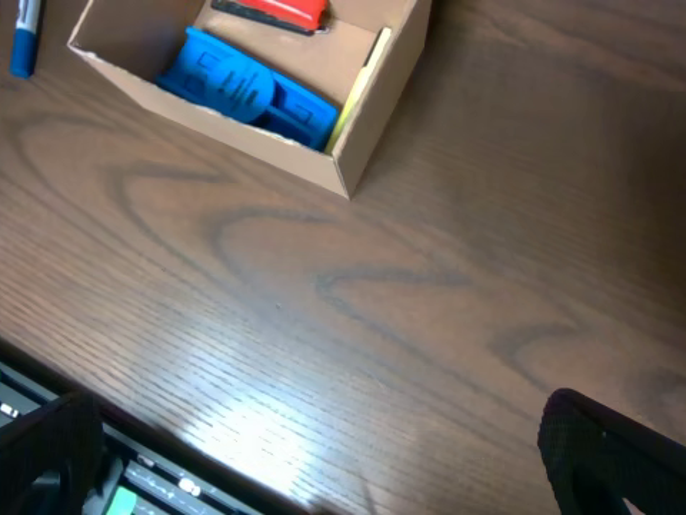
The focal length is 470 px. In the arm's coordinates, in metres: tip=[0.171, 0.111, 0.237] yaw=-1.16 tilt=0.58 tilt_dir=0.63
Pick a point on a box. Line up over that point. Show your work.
Box: pixel (126, 40)
Going straight down, the gripper lands at: (367, 349)
Gap right in the picture: about -0.170 m
Gap up in the picture: about 0.220 m
Picture right, in the arm's axes = (cos(yaw), sin(yaw)) = (cos(-1.16), sin(-1.16)) = (0.399, -0.917)
Picture up, in the arm's axes = (-sin(yaw), cos(yaw)) = (0.917, 0.399)
Move = gap right * picture right + gap up * picture up = -0.170 * (0.399, -0.917) + 0.220 * (0.917, 0.399) = (0.134, 0.244) m
New position = tip + move = (0.171, 0.111) + (0.134, 0.244) = (0.305, 0.355) m
Length of the move = sqrt(0.134^2 + 0.244^2) = 0.278 m
Lined up before moving (within 0.02 m)? 0.278 >= 0.02, so no
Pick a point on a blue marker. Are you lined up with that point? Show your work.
Blue marker: pixel (17, 70)
Going straight down, the gripper lands at: (367, 349)
Gap right in the picture: about -0.296 m
Gap up in the picture: about 0.229 m
Picture right, in the arm's axes = (cos(yaw), sin(yaw)) = (cos(-1.16), sin(-1.16)) = (0.399, -0.917)
Picture up, in the arm's axes = (-sin(yaw), cos(yaw)) = (0.917, 0.399)
Move = gap right * picture right + gap up * picture up = -0.296 * (0.399, -0.917) + 0.229 * (0.917, 0.399) = (0.092, 0.363) m
New position = tip + move = (0.171, 0.111) + (0.092, 0.363) = (0.263, 0.474) m
Length of the move = sqrt(0.092^2 + 0.363^2) = 0.374 m
Lined up (within 0.02 m)? 0.374 >= 0.02, so no
